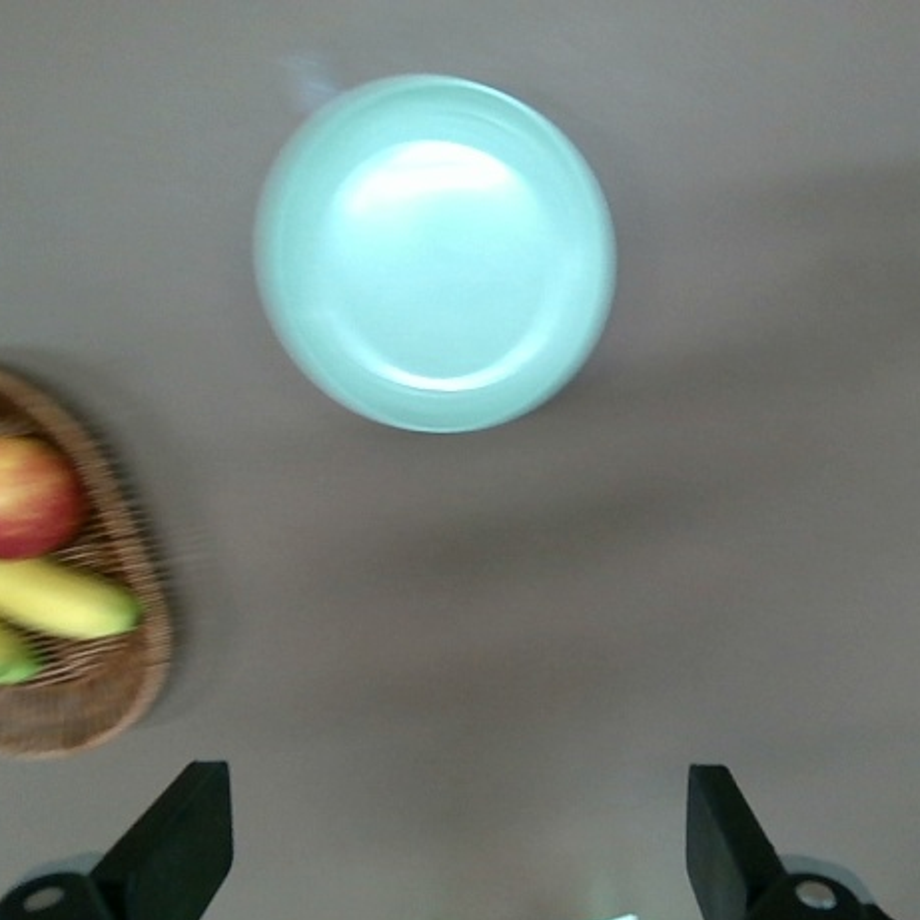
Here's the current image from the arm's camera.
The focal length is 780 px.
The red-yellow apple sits 44.9 centimeters from the camera.
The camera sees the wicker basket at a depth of 53.8 centimeters.
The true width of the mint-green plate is 20.9 centimeters.
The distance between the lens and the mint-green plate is 46.3 centimeters.
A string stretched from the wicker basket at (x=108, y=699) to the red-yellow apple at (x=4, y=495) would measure 17.0 centimeters.
